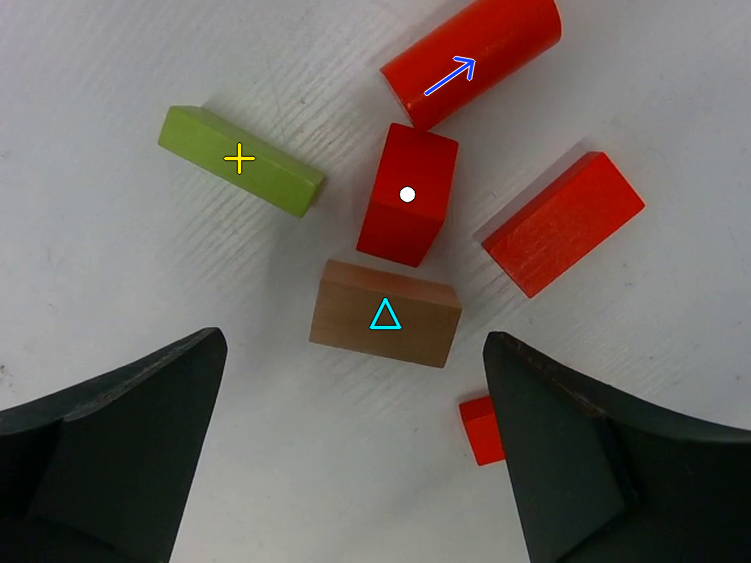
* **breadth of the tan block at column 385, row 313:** 31 mm
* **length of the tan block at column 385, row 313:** 49 mm
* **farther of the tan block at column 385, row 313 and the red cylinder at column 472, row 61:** The tan block
